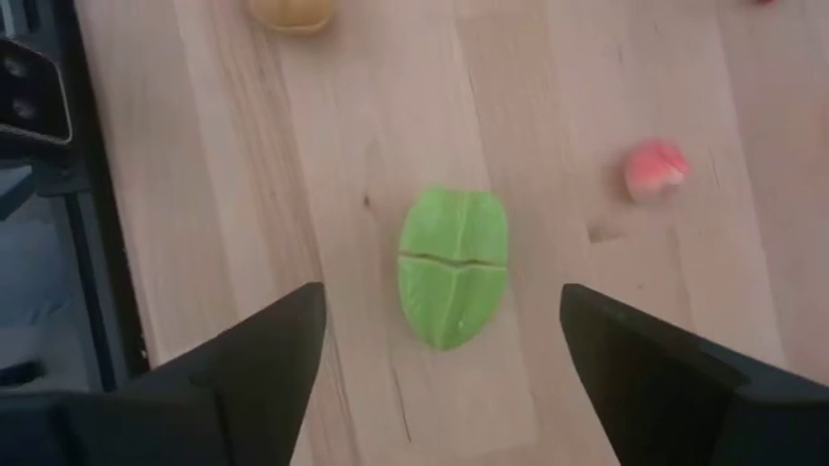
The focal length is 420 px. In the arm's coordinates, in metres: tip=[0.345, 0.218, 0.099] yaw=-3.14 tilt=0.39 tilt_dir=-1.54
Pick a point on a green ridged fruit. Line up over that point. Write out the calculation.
Green ridged fruit: pixel (451, 264)
Spot straight below the gripper: (440, 279)
Offset right in the image ~ 0.005 m
Offset up in the image ~ 0.006 m
Image right, in the arm's axes = (cos(yaw), sin(yaw)) = (cos(-3.14), sin(-3.14)) = (-1.000, -0.002)
Image up, in the arm's axes = (-sin(yaw), cos(yaw)) = (0.002, -1.000)
Move = offset right * image right + offset up * image up = 0.005 * (-1.000, -0.002) + 0.006 * (0.002, -1.000) = (-0.005, -0.006) m
Goal = tip + move = (0.345, 0.218) + (-0.005, -0.006) = (0.340, 0.212) m
Distance to move = sqrt((-0.005)**2 + (-0.006)**2) = 0.008 m
Already lined up (within 0.02 m)? 0.008 < 0.02, so yes
